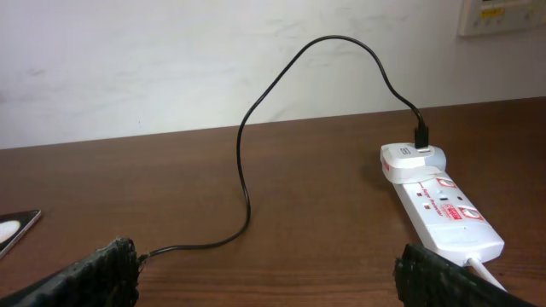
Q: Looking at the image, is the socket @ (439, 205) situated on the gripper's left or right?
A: right
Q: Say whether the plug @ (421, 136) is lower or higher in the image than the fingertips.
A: higher
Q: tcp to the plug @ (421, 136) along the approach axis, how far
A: 25.0 centimetres
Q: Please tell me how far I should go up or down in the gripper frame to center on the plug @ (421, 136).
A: 5.2 centimetres down
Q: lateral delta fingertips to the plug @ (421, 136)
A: 18.6 centimetres right
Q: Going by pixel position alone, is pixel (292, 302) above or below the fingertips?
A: below
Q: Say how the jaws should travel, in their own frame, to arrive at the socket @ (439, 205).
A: 18.1 centimetres right, 10.3 centimetres down, 17.5 centimetres forward
